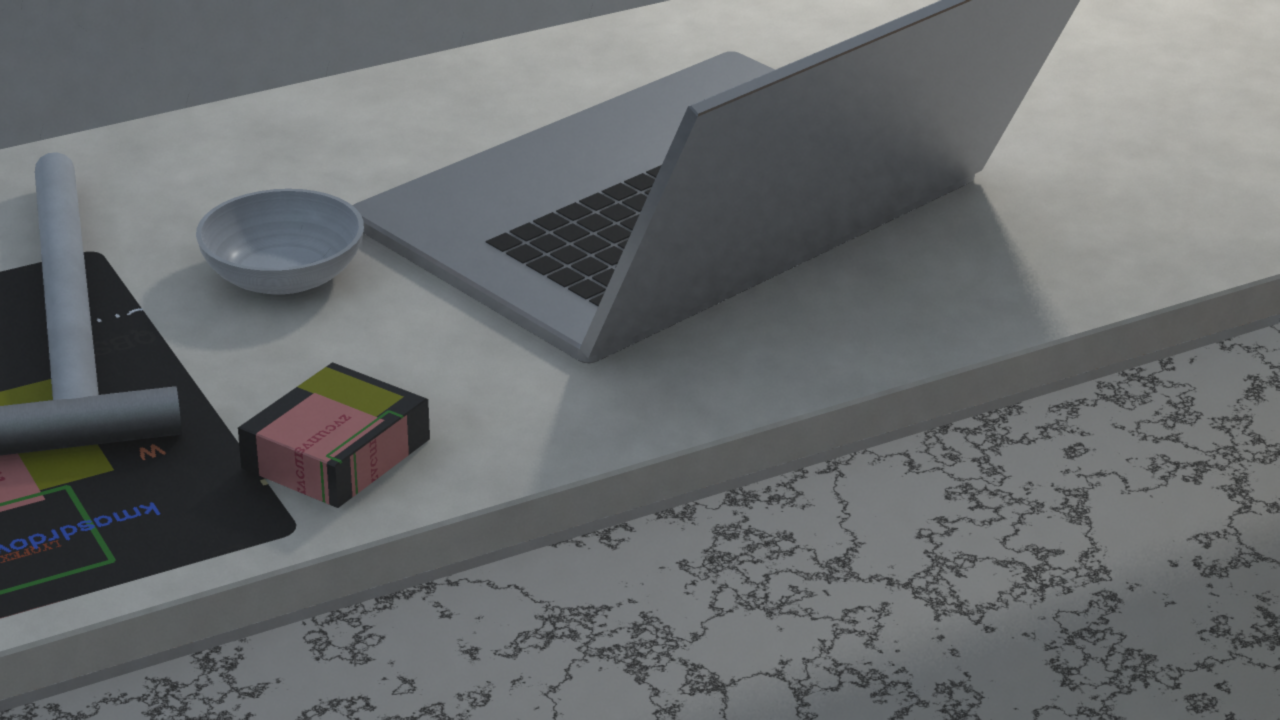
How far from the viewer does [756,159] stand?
5.111ft

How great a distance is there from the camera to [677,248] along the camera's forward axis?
5.187 feet

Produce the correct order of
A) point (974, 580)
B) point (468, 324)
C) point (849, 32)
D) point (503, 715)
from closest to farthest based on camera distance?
point (468, 324) < point (849, 32) < point (503, 715) < point (974, 580)

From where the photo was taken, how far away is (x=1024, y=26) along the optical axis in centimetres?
166.9

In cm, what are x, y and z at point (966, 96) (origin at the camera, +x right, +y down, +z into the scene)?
(19.6, -15.8, 169.4)

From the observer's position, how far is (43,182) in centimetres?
176.2

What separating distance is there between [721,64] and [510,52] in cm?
15.3

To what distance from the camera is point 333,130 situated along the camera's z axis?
187.3 centimetres

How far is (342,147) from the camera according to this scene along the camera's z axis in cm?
185.3

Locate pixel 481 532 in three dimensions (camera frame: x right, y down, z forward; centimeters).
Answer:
(-8.5, 9.2, 150.9)

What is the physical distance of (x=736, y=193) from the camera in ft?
5.171

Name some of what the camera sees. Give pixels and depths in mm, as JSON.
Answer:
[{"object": "bowl", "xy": [280, 239], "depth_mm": 1735}, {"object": "laptop", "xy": [720, 174], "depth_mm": 1541}]

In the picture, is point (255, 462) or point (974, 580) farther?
point (974, 580)

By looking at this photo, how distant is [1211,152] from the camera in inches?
72.82

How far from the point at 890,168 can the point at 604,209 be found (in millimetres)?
182

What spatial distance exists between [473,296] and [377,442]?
0.634 ft

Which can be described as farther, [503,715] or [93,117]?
[503,715]

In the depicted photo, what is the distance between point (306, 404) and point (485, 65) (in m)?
0.482
